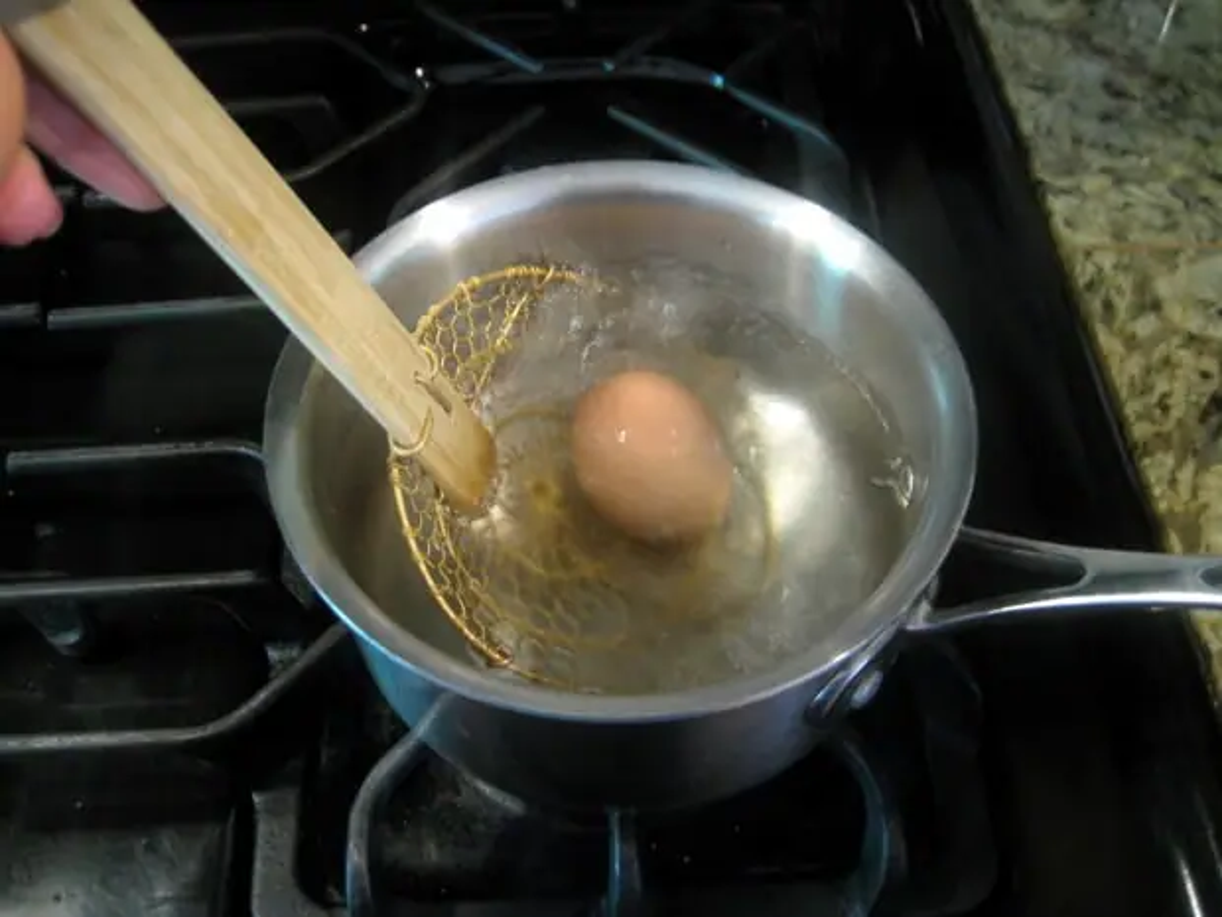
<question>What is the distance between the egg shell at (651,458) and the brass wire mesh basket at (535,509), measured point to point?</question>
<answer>about 4.6 centimeters</answer>
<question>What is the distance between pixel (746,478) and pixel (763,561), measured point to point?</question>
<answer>about 3.1 centimeters</answer>
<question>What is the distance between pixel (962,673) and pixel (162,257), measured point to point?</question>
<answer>about 29.4 centimeters</answer>
